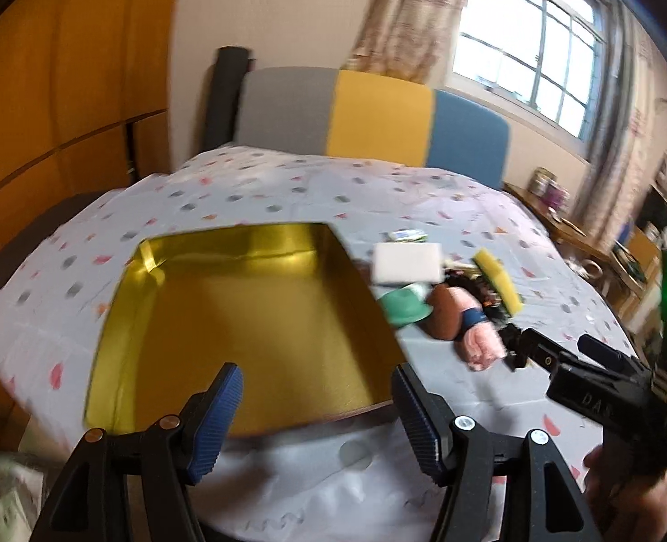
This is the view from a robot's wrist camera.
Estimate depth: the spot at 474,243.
~56.9 cm
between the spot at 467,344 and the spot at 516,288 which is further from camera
the spot at 516,288
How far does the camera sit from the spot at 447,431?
~6.8 cm
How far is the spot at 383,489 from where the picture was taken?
~17.6 cm
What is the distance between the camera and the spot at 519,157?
~119.5 cm
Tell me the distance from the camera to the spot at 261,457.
~18.5 cm
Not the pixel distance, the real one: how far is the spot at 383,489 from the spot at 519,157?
~164.0 cm
